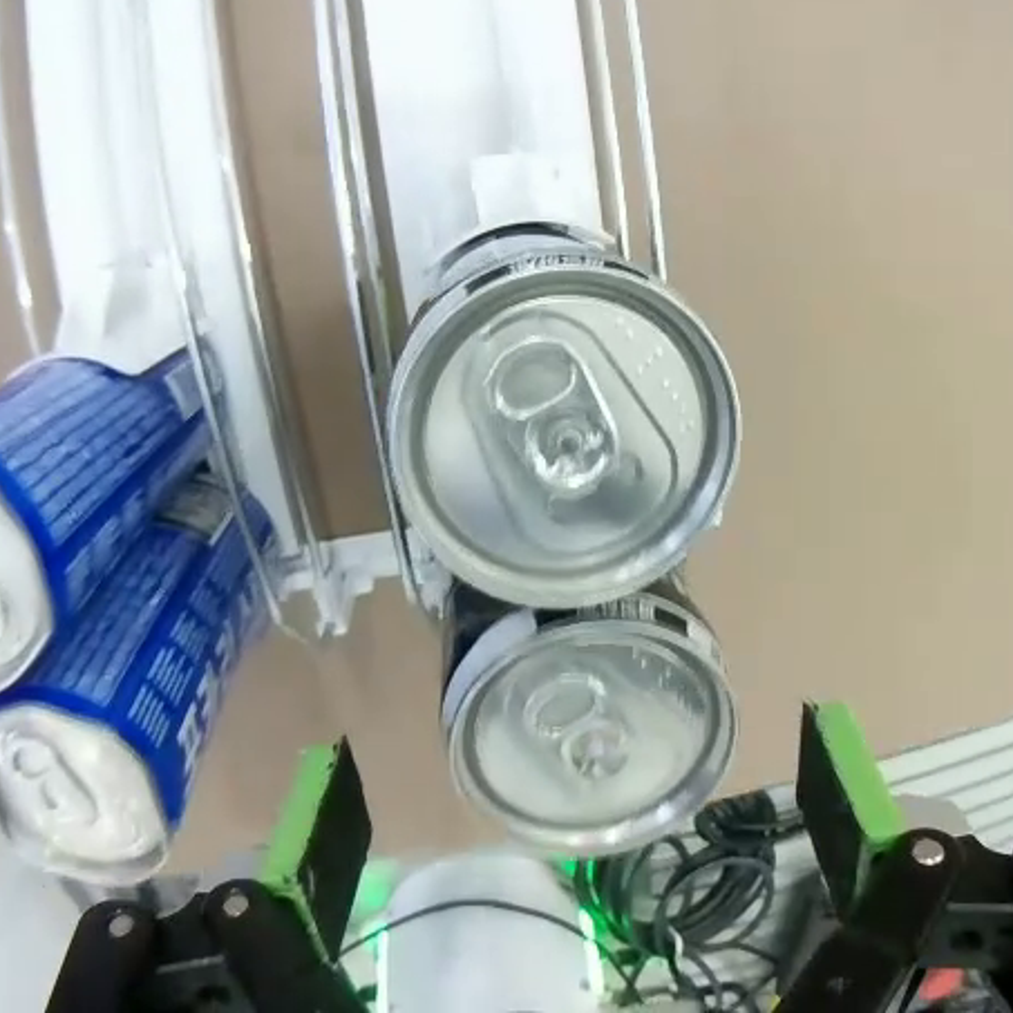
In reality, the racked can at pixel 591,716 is 0.053 metres wide.
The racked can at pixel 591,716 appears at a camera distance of 0.140 metres.
